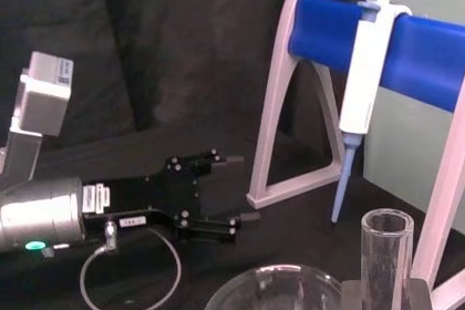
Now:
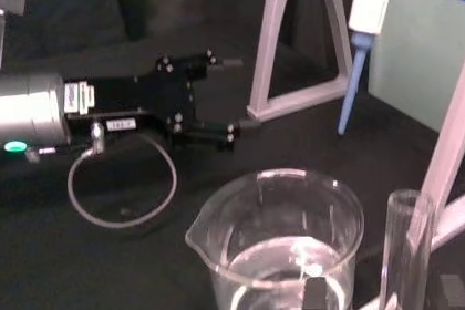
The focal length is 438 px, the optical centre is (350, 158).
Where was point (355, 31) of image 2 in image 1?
[345, 132]
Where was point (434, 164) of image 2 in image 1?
[420, 251]
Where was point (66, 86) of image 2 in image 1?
[85, 189]
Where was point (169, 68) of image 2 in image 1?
[178, 167]
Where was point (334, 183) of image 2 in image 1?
[327, 276]
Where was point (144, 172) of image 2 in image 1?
[149, 261]
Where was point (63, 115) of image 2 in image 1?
[81, 215]
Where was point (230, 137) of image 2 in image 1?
[232, 231]
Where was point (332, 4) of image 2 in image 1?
[325, 101]
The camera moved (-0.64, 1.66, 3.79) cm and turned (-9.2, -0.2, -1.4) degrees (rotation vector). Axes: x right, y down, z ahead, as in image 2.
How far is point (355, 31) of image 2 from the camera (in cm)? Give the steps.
Same point in image 1: (345, 132)
Lens distortion: small
Corrected for the turn = (345, 132) rotated by (9.2, 0.2, 1.4) degrees = (348, 60)
Shift in y = 60 - 31 = 29 px
Pixels from centre = 60 - 158 = -98 px
Depth = (focal length * move down - pixels from centre * move ahead) / shift = (438 * 1.66 - (-98) * 3.79) / 29 = (727.08 - (-371.42)) / 29 = 1098.5 / 29 = 37.9 cm
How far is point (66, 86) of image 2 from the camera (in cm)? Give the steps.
Same point in image 1: (85, 189)
Lens distortion: small
Corrected for the turn = (85, 189) rotated by (9.2, 0.2, 1.4) degrees = (87, 112)
Shift in y = 112 - 86 = 26 px
Pixels from centre = 112 - 158 = -46 px
Depth = (focal length * move down - pixels from centre * move ahead) / shift = (438 * 1.66 - (-46) * 3.79) / 26 = (727.08 - (-174.34)) / 26 = 901.42 / 26 = 34.7 cm
